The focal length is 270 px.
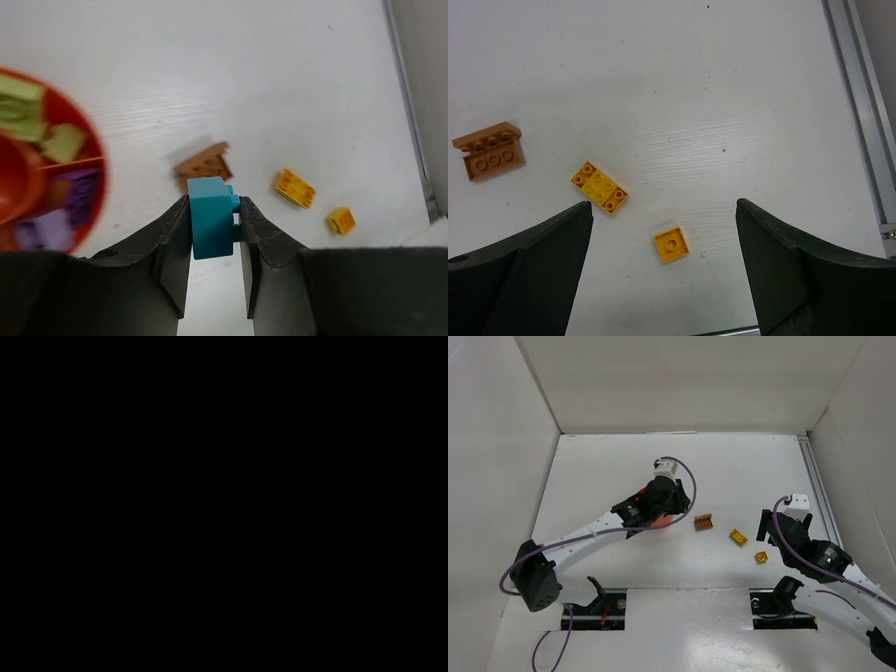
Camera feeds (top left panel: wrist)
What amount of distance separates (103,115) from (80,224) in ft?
0.418

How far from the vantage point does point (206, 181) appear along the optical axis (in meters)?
0.147

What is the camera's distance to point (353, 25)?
0.483m

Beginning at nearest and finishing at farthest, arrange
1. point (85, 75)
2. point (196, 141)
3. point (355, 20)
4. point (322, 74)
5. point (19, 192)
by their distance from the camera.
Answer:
1. point (19, 192)
2. point (85, 75)
3. point (196, 141)
4. point (322, 74)
5. point (355, 20)

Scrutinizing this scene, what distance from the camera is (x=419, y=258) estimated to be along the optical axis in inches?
1.31

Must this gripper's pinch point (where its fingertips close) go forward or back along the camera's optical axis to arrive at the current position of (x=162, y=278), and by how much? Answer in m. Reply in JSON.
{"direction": "back", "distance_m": 0.074}

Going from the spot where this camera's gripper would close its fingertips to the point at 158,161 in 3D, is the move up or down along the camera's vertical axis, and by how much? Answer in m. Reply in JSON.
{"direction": "up", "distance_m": 0.028}

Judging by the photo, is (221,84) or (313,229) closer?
(221,84)

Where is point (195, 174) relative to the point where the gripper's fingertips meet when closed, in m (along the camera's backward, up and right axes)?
(-0.166, 0.013, -0.029)

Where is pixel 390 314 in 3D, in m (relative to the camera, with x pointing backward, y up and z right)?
(-0.030, -0.015, 0.018)

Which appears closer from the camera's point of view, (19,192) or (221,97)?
(19,192)

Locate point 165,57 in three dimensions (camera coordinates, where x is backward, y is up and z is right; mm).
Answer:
(-327, 138, -73)

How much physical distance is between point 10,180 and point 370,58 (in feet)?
1.864

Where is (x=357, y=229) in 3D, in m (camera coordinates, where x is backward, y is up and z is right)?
(-0.459, -0.098, 0.222)

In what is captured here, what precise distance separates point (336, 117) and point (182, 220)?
410 mm

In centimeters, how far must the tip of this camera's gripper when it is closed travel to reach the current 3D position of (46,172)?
12.6

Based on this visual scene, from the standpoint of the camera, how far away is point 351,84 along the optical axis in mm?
473

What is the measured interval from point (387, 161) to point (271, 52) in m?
0.302

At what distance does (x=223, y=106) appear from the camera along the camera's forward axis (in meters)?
0.359

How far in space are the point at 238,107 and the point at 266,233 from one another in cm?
29.8

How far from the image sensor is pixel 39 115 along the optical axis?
193 mm

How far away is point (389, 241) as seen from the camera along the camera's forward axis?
1.625ft

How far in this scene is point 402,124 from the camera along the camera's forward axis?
1.750ft

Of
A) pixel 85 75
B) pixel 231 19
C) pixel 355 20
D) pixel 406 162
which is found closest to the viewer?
pixel 85 75

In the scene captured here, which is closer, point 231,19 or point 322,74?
point 231,19

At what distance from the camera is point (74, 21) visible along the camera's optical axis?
0.285 metres

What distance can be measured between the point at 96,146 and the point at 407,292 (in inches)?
8.52
